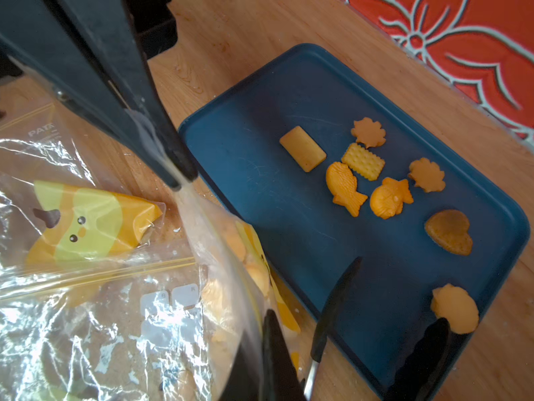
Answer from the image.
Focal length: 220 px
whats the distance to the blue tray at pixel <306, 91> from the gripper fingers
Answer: Approx. 0.317 m
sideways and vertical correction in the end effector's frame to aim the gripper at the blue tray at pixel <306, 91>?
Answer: 0.062 m to the right, 0.068 m up
